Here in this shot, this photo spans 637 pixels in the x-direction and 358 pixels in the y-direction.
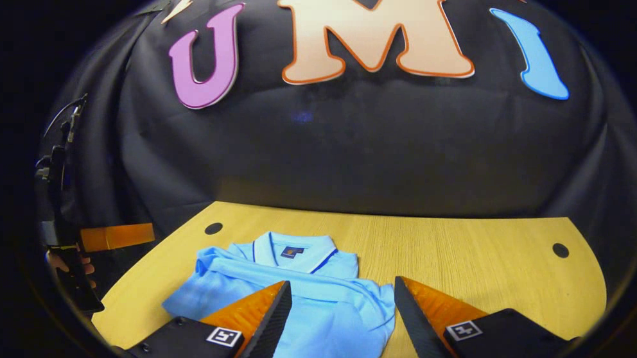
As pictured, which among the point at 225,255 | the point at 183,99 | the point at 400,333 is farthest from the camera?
the point at 183,99

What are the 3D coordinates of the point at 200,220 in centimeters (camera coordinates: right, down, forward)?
(-34.8, 12.7, 52.0)

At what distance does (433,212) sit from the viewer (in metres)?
0.401

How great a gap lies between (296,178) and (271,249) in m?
0.186

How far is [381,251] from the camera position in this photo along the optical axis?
0.328 m

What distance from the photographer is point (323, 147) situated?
411 mm

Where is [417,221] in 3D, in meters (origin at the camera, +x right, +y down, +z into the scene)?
(0.206, 0.098, 0.388)

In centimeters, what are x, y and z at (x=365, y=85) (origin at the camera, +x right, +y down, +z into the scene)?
(7.9, -19.7, 33.4)

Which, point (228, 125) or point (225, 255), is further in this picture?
point (228, 125)

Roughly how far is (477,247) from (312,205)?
37.9 cm

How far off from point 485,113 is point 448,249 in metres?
0.307

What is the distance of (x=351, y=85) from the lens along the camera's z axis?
13.41 inches

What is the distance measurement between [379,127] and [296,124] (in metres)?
0.162

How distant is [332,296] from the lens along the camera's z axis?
249 mm

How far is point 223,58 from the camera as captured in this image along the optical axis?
1.154ft

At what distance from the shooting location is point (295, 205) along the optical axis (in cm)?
50.7

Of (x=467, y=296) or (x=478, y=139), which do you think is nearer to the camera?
(x=467, y=296)

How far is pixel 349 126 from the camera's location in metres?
0.378

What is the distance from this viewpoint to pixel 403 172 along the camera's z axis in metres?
0.386

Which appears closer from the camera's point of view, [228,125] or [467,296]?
[467,296]

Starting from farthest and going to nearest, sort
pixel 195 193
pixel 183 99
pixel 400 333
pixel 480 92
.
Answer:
pixel 195 193
pixel 183 99
pixel 480 92
pixel 400 333

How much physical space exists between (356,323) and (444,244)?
0.227 m

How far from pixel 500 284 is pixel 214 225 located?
2.127 ft
